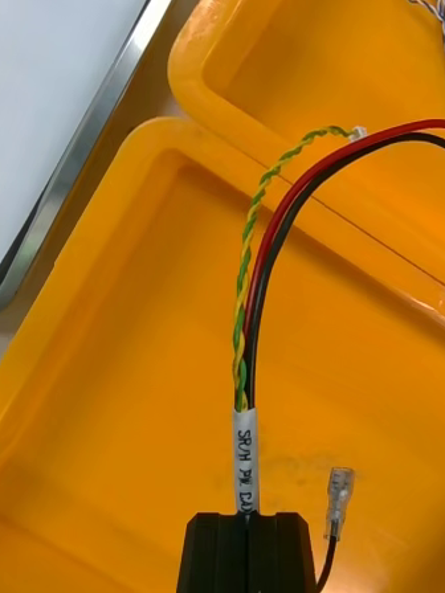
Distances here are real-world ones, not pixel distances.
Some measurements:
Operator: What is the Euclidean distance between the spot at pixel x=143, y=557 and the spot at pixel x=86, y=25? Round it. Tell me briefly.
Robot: Approximately 34 centimetres.
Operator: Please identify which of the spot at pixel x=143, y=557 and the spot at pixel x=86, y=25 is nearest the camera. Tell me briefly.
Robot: The spot at pixel x=86, y=25, it seems.
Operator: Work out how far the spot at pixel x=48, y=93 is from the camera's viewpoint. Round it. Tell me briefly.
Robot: Around 30 centimetres.
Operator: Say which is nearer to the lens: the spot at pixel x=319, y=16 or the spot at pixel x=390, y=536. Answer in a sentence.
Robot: The spot at pixel x=319, y=16 is closer.
